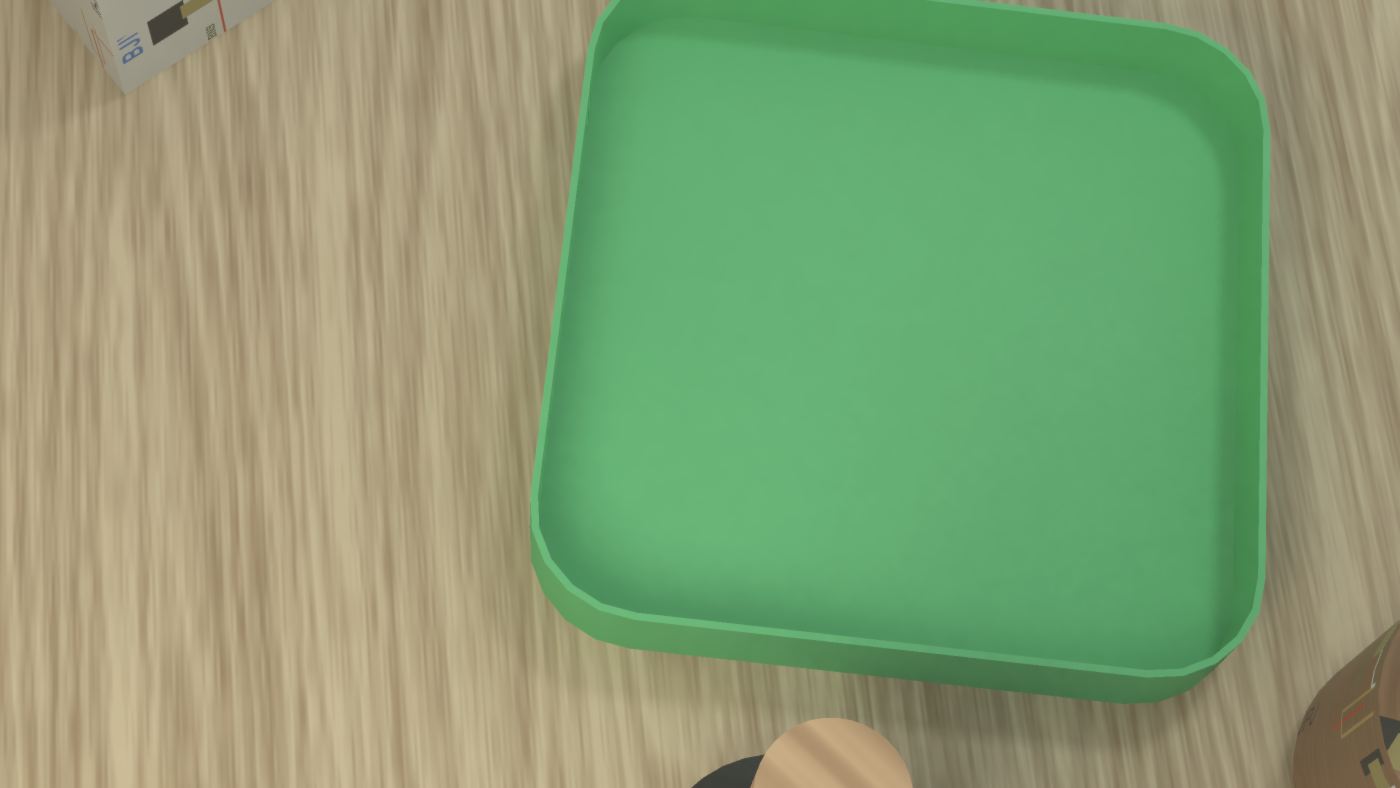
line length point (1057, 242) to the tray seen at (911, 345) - 2.3 in
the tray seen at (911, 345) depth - 29.3 in
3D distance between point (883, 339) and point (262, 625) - 8.0 in
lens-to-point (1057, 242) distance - 29.9 in
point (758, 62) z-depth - 30.5 in
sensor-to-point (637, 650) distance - 27.8 in
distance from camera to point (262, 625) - 27.6 in
